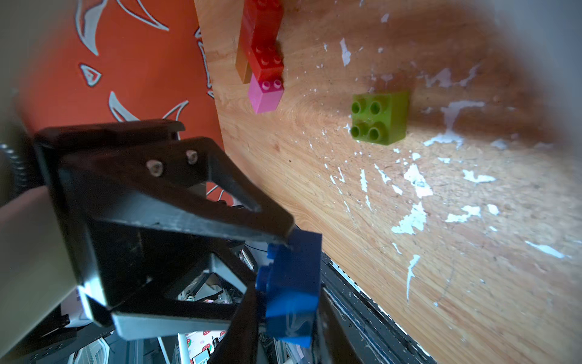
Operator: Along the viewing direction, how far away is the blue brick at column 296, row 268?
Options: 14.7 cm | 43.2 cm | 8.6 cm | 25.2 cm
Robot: 8.6 cm
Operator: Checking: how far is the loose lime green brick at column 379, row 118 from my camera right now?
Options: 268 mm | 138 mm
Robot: 138 mm
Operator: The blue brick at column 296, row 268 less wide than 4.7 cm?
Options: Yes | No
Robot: Yes
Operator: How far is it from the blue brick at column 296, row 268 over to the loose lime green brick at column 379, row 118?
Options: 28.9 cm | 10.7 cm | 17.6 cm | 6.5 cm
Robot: 10.7 cm
